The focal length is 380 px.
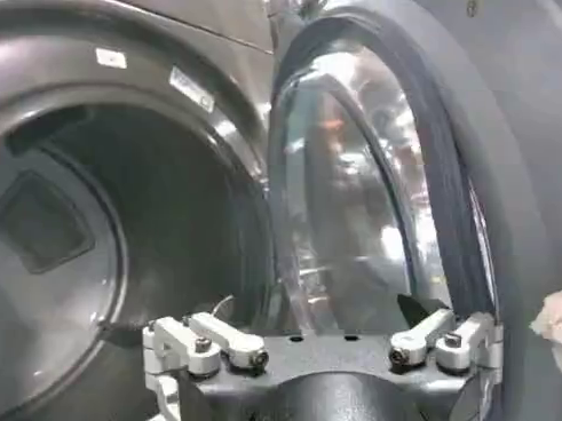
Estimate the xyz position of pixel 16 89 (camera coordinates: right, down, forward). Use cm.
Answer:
(-25.1, -11.5, 37.3)

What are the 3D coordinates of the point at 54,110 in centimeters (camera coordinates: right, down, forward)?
(-23.0, -10.2, 39.8)

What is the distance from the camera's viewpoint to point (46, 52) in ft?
1.280

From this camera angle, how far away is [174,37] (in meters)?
0.480

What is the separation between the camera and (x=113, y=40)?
1.431 feet

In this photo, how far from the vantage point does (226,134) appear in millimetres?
566

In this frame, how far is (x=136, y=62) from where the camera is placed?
18.13 inches

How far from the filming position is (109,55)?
43.5 centimetres

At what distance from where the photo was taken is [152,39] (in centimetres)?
46.6

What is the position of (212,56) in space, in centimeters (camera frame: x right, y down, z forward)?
(-9.3, -21.1, 52.5)

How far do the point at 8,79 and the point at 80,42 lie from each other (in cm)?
8.3

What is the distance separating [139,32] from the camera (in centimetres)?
45.3

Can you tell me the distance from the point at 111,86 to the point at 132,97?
1.03 inches

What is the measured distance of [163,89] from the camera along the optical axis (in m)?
0.489
